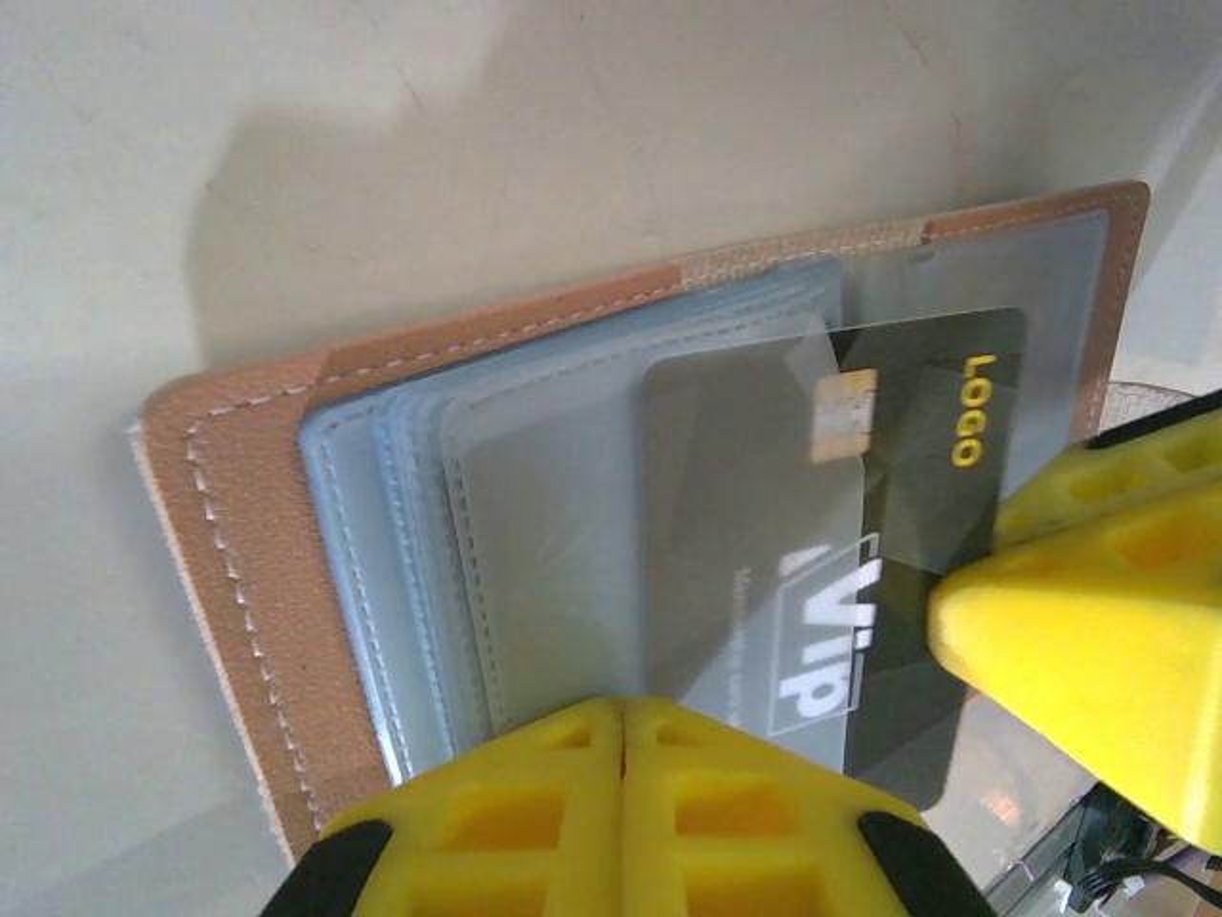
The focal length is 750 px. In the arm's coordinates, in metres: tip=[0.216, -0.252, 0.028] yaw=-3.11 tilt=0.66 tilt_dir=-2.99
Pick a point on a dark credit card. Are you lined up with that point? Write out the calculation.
Dark credit card: at (917, 554)
Where the gripper would land if lowered vertically: (565, 683)
Offset right in the picture ≈ 0.047 m
Offset up in the picture ≈ 0.013 m
Picture right, in the arm's axes = (cos(yaw), sin(yaw)) = (cos(-3.11), sin(-3.11)) = (-1.000, -0.032)
Picture up, in the arm's axes = (-sin(yaw), cos(yaw)) = (0.032, -1.000)
Move = offset right × picture right + offset up × picture up = 0.047 × (-1.000, -0.032) + 0.013 × (0.032, -1.000) = (-0.047, -0.015) m
Goal = tip + move = (0.216, -0.252) + (-0.047, -0.015) = (0.169, -0.267) m
Length of the move = √((-0.047)² + (-0.015)²) = 0.049 m
Lined up (within 0.02 m)? 0.049 ≥ 0.02, so no
